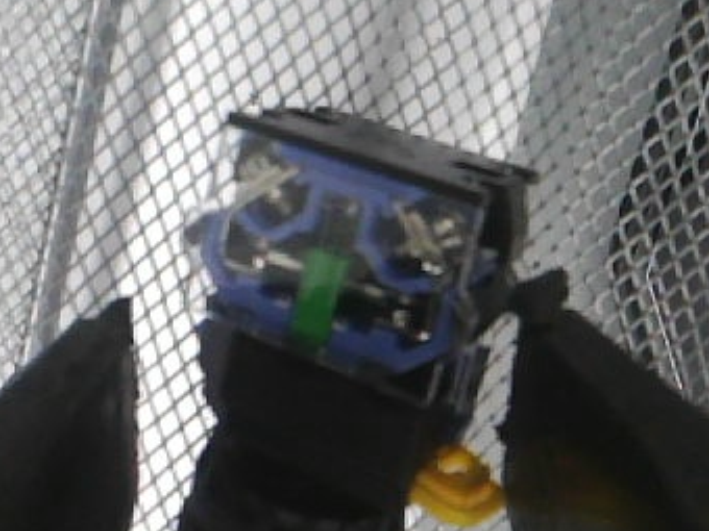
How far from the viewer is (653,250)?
9.66 inches

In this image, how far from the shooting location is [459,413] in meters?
0.12

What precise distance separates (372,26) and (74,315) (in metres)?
0.10

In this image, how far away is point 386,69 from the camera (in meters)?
0.24

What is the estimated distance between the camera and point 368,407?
117 millimetres

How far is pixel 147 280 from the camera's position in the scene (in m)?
0.25

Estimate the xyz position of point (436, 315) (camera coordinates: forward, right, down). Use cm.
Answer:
(11.4, 0.9, 0.5)

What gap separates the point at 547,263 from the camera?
0.25 m

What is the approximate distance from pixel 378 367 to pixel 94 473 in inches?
1.34

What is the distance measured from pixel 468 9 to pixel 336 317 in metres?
0.14

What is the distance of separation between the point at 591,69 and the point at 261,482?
0.494 feet

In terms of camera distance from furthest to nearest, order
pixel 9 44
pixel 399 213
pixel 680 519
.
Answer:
pixel 9 44
pixel 399 213
pixel 680 519

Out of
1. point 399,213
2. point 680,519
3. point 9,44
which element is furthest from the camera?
point 9,44

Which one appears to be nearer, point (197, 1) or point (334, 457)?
point (334, 457)

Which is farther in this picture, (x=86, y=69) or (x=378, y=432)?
(x=86, y=69)

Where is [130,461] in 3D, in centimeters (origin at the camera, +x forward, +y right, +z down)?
(10.6, -2.3, 2.0)

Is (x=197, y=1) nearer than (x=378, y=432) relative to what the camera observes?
No

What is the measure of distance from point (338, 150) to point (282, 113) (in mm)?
13

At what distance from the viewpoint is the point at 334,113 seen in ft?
0.42

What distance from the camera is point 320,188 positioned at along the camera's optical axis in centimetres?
11.3

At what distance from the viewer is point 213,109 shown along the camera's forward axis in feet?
0.79

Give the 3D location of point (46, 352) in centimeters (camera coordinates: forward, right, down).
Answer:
(10.4, -3.1, 0.9)
